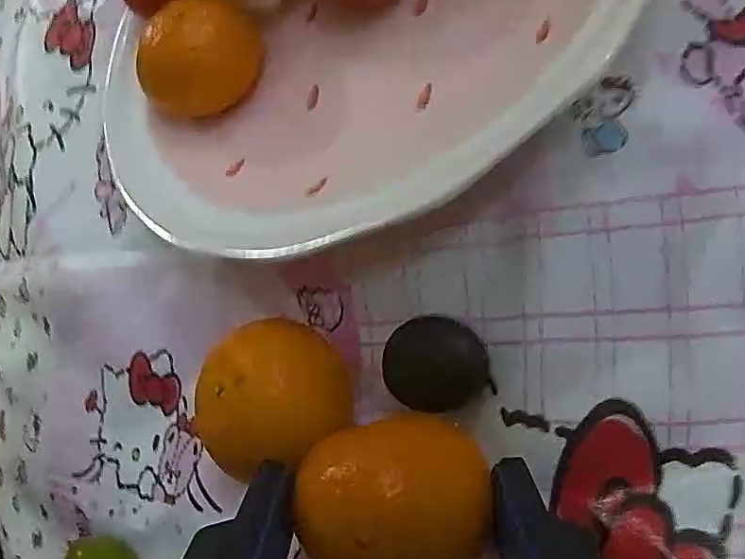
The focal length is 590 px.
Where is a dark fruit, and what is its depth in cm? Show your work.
Pixel: (433, 358)
Endpoints: (382, 364), (489, 364)
Size in pixels = 489 - 382 = 107 px
Actual size ≈ 2.5 cm
Depth = focal length · actual size / size in pixels = 590 · 2.5 / 107 = 13.8 cm
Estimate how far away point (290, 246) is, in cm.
12.8
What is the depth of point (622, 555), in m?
0.109
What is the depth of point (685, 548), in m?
0.100
